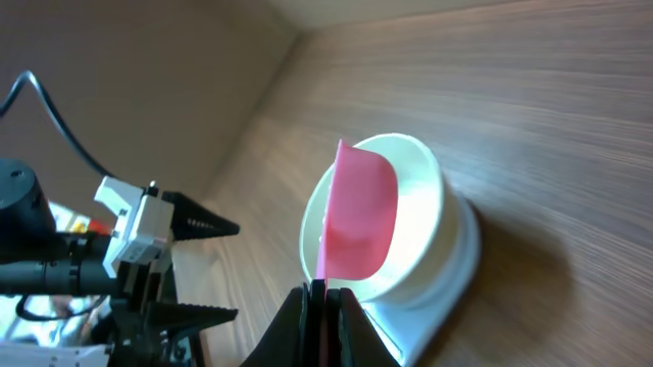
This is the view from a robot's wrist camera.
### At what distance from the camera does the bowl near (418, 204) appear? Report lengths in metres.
0.337m

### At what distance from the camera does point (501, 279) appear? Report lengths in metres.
0.292m

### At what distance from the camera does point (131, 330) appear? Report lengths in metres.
0.290m

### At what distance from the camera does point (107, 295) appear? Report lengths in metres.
0.291m

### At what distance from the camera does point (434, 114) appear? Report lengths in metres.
0.440m

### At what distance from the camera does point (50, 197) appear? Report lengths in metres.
0.889m

